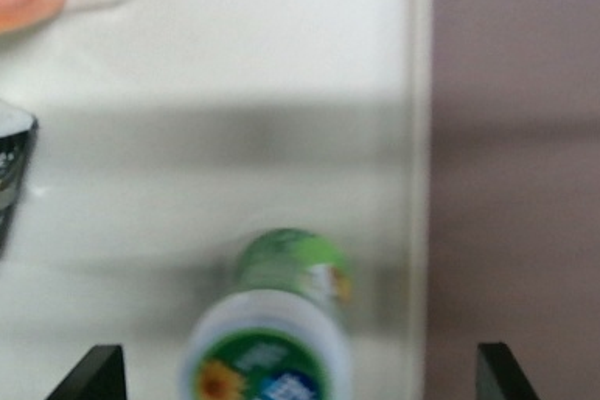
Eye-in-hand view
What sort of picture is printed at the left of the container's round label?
A yellow-orange flower
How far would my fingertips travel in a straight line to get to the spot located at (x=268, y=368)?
0.04 m
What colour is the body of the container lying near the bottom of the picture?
The container's body is mostly green.
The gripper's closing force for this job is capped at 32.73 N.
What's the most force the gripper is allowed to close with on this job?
32.73 N
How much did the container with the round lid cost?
I can't tell from the photo what the container cost.
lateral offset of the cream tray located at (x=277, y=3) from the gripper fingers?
0.02 m to the left
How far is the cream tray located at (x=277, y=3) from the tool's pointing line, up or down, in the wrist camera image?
0.10 m up
